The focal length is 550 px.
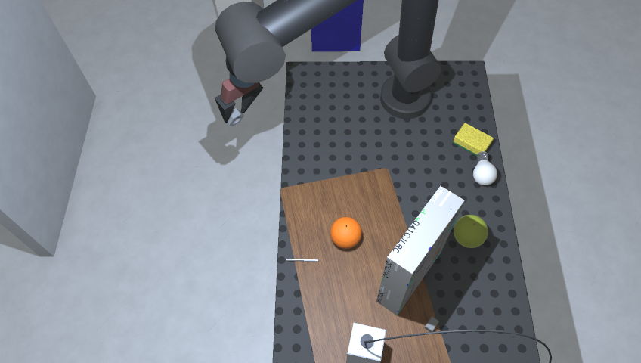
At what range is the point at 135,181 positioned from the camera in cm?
215.9

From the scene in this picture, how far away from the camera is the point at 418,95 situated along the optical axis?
150.2 centimetres

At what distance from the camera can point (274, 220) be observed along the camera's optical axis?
6.784ft

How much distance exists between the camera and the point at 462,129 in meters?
1.471

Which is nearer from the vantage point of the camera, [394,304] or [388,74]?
[394,304]

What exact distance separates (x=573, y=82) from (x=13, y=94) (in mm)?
2158

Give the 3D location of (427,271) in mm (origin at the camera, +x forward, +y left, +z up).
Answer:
(1289, -250, -209)

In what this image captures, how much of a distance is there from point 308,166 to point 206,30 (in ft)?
4.507

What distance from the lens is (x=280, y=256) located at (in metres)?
1.332

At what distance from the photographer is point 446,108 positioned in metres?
1.546

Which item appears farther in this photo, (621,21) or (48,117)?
(621,21)

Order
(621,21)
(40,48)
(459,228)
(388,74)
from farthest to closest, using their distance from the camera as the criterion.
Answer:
(621,21) > (40,48) > (388,74) > (459,228)

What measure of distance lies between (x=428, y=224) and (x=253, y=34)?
1.601ft

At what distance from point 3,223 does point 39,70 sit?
0.538 m

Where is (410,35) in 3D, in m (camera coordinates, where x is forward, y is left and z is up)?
(1.294, -0.210, 0.341)

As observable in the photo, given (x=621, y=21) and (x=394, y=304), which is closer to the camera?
(x=394, y=304)

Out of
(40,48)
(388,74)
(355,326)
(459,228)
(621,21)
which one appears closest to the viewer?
(355,326)

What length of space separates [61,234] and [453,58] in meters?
1.766

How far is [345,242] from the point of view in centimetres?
128.8

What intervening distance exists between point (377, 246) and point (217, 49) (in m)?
1.510

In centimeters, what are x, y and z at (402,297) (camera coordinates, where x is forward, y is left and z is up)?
(114.3, -17.0, -24.0)

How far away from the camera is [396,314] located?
124.7cm

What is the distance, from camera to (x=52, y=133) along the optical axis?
1.994m
